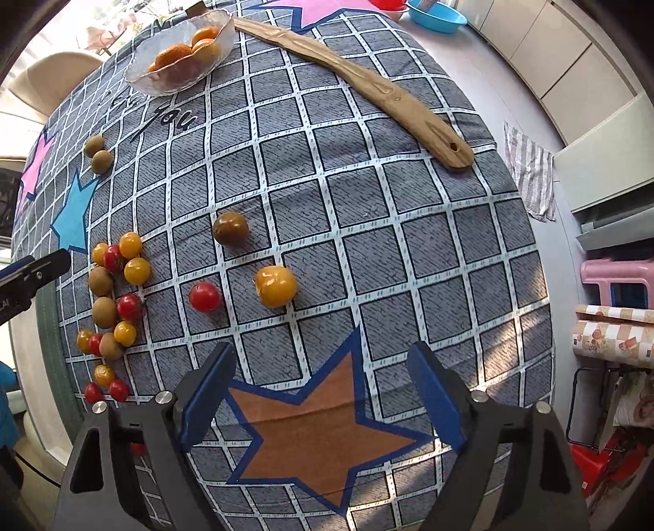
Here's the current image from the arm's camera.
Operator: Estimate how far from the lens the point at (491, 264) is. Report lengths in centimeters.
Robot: approx. 14.5 cm
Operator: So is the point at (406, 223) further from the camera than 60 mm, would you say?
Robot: yes
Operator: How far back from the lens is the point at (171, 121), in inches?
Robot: approx. 6.6 in
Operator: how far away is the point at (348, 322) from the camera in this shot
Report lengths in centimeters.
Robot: approx. 15.1 cm
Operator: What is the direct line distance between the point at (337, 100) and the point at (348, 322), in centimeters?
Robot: approx. 16.6 cm
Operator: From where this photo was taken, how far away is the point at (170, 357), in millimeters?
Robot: approx. 155 mm
